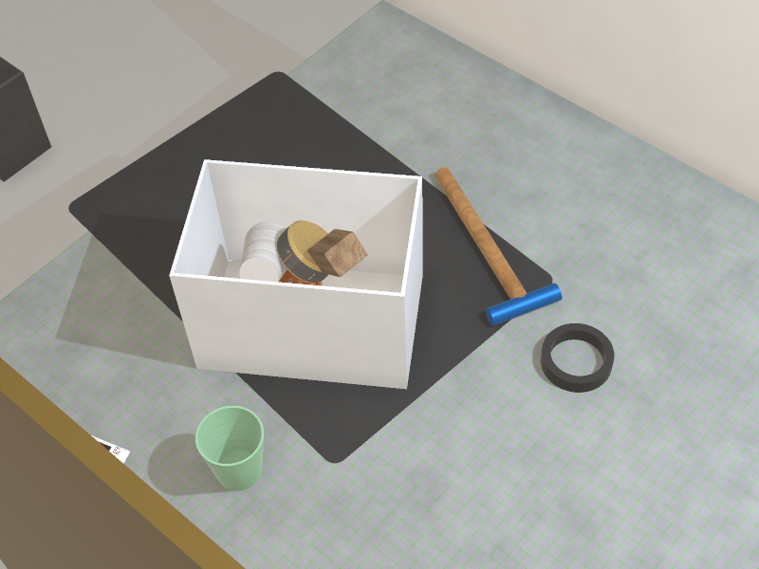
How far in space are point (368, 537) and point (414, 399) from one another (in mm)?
212

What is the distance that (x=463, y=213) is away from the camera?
1769 mm

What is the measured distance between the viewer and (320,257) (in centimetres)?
150.8

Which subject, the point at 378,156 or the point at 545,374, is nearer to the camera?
the point at 545,374

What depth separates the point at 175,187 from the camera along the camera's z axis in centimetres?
184.9

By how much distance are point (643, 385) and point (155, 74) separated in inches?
69.66

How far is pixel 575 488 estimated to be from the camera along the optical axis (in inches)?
59.57

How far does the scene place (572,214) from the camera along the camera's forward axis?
5.870 ft

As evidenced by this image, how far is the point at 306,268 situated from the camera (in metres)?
1.54

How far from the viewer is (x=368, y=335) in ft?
4.97

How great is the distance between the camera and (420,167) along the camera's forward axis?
1858 mm

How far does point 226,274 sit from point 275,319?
0.25 meters

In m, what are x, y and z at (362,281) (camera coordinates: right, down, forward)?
(-0.025, -0.005, 1.722)

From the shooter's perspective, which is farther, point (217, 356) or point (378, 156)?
point (378, 156)

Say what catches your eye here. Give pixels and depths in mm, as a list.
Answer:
- hammer [495, 260]: 1710 mm
- cup [262, 253]: 1549 mm

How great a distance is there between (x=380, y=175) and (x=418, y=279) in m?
0.18

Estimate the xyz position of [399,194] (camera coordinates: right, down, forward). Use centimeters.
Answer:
(2.8, -12.2, 158.1)

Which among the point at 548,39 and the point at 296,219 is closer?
the point at 296,219
